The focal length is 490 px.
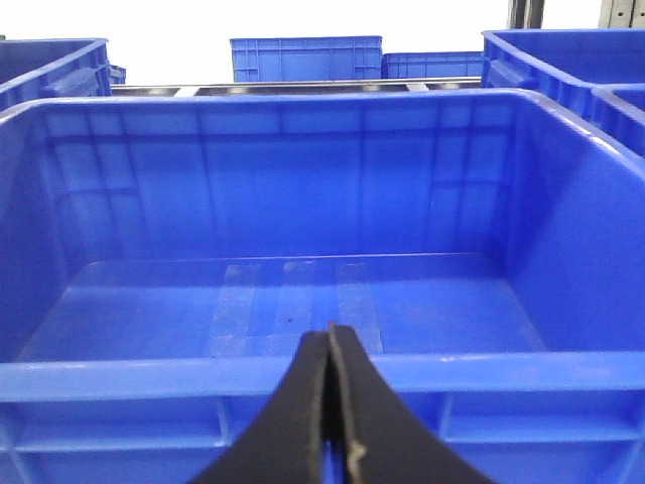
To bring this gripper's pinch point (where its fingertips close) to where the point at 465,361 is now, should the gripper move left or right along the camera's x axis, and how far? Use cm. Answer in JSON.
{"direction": "right", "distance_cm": 4.3}

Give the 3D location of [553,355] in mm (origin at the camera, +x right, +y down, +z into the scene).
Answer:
(71, 39, 157)

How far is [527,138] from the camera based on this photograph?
1.254 feet

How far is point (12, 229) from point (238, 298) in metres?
0.17

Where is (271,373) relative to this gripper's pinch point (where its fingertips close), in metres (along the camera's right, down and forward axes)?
(-0.018, 0.012, 0.035)

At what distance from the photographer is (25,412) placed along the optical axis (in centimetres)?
16.4

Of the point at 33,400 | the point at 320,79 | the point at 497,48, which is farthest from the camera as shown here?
the point at 320,79

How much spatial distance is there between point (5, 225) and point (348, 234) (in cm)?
26.5

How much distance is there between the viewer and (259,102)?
1.283ft

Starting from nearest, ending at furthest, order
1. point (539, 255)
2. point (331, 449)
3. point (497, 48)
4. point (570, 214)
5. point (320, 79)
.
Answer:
1. point (331, 449)
2. point (570, 214)
3. point (539, 255)
4. point (497, 48)
5. point (320, 79)

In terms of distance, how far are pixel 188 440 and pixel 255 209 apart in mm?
285

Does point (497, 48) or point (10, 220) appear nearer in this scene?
point (10, 220)

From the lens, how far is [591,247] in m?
0.30

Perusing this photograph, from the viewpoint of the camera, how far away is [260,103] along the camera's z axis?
39.1cm

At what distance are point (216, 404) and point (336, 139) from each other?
11.23 inches

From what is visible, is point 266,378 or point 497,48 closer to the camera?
point 266,378

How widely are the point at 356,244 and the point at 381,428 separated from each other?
379 millimetres

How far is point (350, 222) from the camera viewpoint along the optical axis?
0.44m

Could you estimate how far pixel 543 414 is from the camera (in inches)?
6.42

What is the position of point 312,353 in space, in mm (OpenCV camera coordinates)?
(-3, 24, 99)

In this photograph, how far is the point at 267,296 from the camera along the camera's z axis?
413 mm

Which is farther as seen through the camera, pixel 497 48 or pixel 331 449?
pixel 497 48

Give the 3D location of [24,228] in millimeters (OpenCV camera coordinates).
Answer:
(-227, -3, 374)

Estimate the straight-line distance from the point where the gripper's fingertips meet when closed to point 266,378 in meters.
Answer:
0.04

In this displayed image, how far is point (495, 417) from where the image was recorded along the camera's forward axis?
0.537 ft

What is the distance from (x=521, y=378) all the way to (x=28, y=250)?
367mm

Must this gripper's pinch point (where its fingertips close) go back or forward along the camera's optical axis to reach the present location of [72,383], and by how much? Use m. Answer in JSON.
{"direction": "forward", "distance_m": 0.034}
